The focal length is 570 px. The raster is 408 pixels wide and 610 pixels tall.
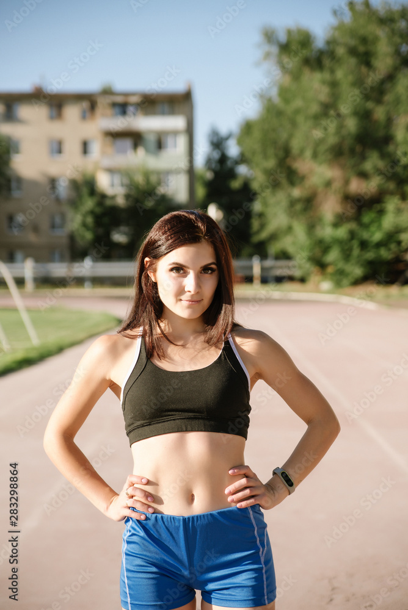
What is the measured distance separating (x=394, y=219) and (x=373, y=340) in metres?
16.4

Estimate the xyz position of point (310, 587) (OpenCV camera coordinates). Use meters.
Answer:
(0.59, 1.57, 3.17)

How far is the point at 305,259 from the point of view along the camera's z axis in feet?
101

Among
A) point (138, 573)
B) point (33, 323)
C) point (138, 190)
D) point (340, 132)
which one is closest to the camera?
point (138, 573)

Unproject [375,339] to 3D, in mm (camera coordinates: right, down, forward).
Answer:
(3899, 783, 12953)

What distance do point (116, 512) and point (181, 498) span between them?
231 mm

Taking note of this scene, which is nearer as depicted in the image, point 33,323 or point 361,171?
point 33,323

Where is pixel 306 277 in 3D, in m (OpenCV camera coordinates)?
(6.03, -1.60, 33.69)

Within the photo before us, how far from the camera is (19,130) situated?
4584 cm

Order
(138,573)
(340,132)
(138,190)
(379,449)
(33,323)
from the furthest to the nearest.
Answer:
(138,190) > (340,132) > (33,323) > (379,449) > (138,573)

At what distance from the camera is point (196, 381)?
1712mm

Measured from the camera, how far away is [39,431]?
20.2ft

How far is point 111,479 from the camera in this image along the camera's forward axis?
4719 mm

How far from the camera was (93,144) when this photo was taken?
151 feet

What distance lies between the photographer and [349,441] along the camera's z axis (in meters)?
5.75

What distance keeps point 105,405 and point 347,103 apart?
78.4 feet

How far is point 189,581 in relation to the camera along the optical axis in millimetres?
1667

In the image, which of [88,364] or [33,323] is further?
[33,323]

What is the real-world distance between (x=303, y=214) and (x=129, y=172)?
14.6m

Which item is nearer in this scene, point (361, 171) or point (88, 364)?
point (88, 364)

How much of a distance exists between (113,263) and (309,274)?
502 inches

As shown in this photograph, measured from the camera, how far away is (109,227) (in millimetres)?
40188

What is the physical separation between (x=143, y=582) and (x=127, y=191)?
39.9 m
